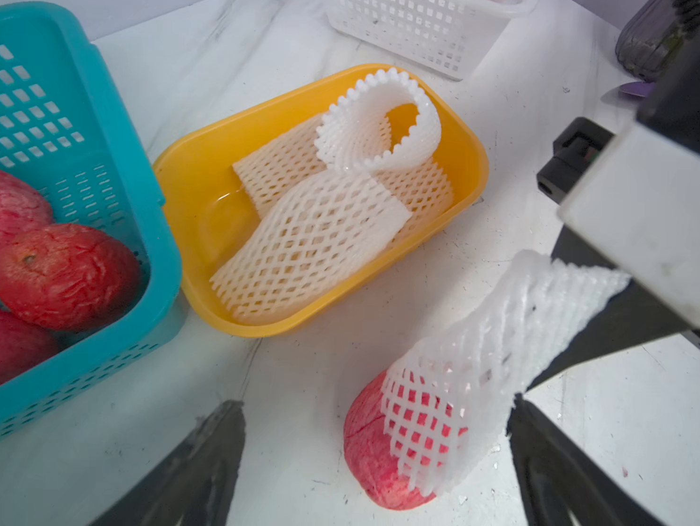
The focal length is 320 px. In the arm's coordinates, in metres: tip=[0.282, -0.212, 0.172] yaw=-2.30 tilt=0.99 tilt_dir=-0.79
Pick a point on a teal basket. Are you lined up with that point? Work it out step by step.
Teal basket: pixel (33, 116)
Where the gripper would land if lowered vertically: (368, 425)
Gap right in the picture: about -0.277 m
Gap up in the picture: about 0.205 m
Picture right, in the arm's axes = (cos(yaw), sin(yaw)) = (cos(-2.30), sin(-2.30)) = (-0.666, -0.746)
Picture up, in the arm's axes = (-sin(yaw), cos(yaw)) = (0.746, -0.666)
Move = gap right * picture right + gap up * picture up = -0.277 * (-0.666, -0.746) + 0.205 * (0.746, -0.666) = (0.337, 0.070) m
Target = tip + move = (0.282, -0.212) + (0.337, 0.070) = (0.619, -0.142) m
Length of the move = sqrt(0.337^2 + 0.070^2) = 0.344 m
Lined up (within 0.02 m)? 0.344 >= 0.02, so no
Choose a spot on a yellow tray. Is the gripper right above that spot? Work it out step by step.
Yellow tray: pixel (212, 216)
Where the gripper would land if lowered vertically: (368, 425)
Gap right in the picture: about -0.138 m
Gap up in the picture: about 0.152 m
Picture right, in the arm's axes = (cos(yaw), sin(yaw)) = (cos(-2.30), sin(-2.30)) = (-0.666, -0.746)
Picture up, in the arm's axes = (-sin(yaw), cos(yaw)) = (0.746, -0.666)
Move = gap right * picture right + gap up * picture up = -0.138 * (-0.666, -0.746) + 0.152 * (0.746, -0.666) = (0.205, 0.002) m
Target = tip + move = (0.282, -0.212) + (0.205, 0.002) = (0.487, -0.210) m
Length of the move = sqrt(0.205^2 + 0.002^2) = 0.205 m
Lined up (within 0.02 m)? 0.205 >= 0.02, so no
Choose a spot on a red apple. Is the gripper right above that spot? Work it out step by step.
Red apple: pixel (67, 275)
Where the gripper would land if lowered vertically: (368, 425)
Gap right in the picture: about -0.186 m
Gap up in the picture: about 0.074 m
Picture right, in the arm's axes = (cos(yaw), sin(yaw)) = (cos(-2.30), sin(-2.30)) = (-0.666, -0.746)
Picture up, in the arm's axes = (-sin(yaw), cos(yaw)) = (0.746, -0.666)
Move = gap right * picture right + gap up * picture up = -0.186 * (-0.666, -0.746) + 0.074 * (0.746, -0.666) = (0.179, 0.089) m
Target = tip + move = (0.282, -0.212) + (0.179, 0.089) = (0.461, -0.123) m
Length of the move = sqrt(0.179^2 + 0.089^2) = 0.200 m
Lined up (within 0.02 m)? 0.200 >= 0.02, so no
